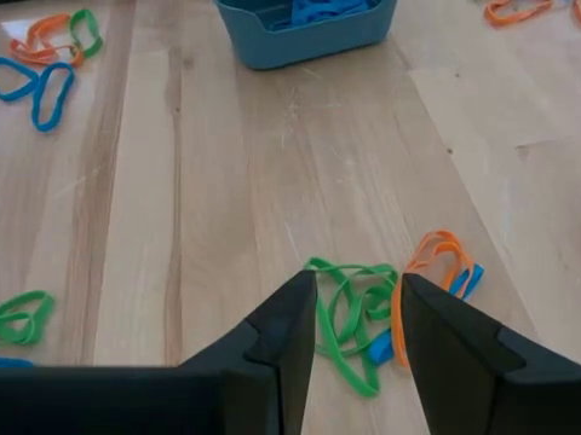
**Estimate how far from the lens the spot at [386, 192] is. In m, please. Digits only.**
0.253

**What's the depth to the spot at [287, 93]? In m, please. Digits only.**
0.315

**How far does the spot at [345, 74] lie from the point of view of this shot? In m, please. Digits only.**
0.321

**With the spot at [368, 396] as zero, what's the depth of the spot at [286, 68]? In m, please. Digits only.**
0.144

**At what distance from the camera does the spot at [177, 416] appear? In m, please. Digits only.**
0.036

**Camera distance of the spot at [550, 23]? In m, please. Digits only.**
0.333

